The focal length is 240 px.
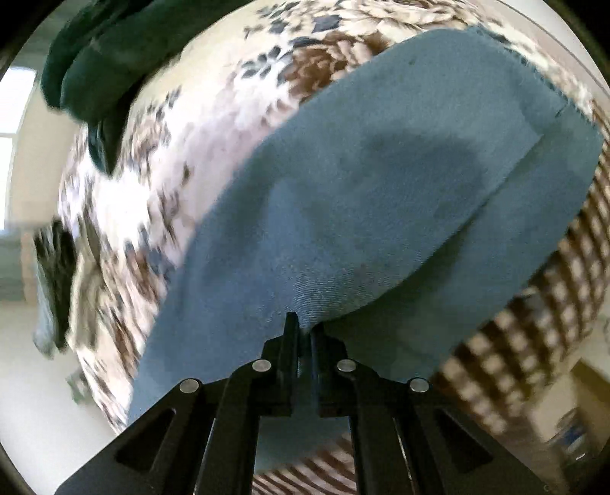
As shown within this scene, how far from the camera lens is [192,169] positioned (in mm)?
315

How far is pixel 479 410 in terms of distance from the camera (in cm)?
15.5

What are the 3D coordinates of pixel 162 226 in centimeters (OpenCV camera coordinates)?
(-24.1, -5.3, 34.5)

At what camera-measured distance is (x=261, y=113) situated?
0.27 meters

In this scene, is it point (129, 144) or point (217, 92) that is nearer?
point (217, 92)

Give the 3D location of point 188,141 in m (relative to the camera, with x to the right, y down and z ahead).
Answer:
(-0.194, -0.194, 0.325)

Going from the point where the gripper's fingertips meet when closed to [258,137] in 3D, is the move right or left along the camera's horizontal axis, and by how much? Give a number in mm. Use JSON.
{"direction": "left", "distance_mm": 60}

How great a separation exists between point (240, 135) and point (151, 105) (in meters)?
0.38

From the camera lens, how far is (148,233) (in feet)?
1.20

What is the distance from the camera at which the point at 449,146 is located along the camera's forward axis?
13.7 cm

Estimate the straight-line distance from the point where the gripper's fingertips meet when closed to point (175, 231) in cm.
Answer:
29.4

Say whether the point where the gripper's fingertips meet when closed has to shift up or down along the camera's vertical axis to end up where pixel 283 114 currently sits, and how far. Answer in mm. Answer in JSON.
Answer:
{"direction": "up", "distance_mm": 214}

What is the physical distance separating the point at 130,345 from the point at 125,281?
0.16 metres

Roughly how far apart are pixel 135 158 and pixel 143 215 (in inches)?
6.97

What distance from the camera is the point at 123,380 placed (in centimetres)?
46.9

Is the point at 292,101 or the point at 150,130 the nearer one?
the point at 292,101

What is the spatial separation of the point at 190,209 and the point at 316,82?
9.79 inches

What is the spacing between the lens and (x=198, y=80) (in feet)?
1.08

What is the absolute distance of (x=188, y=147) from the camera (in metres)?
0.32

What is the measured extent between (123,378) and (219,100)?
750mm

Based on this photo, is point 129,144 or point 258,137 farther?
point 129,144

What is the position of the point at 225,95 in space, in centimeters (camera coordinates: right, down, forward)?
(-12.8, -26.3, 29.7)

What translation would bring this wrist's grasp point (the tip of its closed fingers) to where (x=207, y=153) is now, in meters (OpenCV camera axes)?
(-0.144, -0.191, 0.173)

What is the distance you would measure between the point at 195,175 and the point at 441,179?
321 mm

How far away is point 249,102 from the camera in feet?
0.91
